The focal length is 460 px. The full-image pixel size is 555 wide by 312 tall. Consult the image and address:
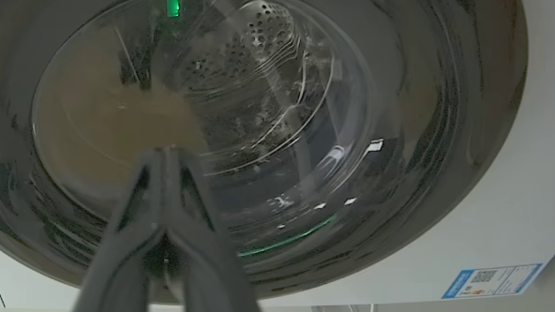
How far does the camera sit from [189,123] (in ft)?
1.529

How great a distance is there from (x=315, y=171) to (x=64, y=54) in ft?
0.924

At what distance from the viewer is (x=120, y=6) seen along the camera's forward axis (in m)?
0.301

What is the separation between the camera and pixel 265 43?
41.0 cm

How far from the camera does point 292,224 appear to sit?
0.526 metres

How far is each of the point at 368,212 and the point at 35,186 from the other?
1.094 ft

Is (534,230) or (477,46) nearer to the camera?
(477,46)

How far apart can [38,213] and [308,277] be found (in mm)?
304

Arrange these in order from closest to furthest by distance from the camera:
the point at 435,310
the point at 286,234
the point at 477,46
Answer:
the point at 477,46
the point at 286,234
the point at 435,310

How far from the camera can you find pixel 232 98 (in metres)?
0.462

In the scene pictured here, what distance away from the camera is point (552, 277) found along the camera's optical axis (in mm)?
709

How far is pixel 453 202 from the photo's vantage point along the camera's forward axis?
0.491 meters

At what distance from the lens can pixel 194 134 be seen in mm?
475

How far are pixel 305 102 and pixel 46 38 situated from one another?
0.255m

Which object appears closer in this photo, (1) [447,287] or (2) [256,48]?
(2) [256,48]

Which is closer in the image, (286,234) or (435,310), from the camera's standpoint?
(286,234)

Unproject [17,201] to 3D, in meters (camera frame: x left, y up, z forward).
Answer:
(0.247, -0.046, 0.400)

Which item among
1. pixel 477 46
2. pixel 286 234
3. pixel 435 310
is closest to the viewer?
pixel 477 46

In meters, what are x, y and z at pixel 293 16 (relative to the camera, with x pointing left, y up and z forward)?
(-0.012, 0.110, 0.371)

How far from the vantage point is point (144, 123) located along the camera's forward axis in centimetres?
44.9

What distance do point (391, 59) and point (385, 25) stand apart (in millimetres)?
33

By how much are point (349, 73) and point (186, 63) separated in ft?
0.465

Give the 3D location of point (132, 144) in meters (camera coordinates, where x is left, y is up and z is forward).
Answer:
(0.148, 0.011, 0.459)
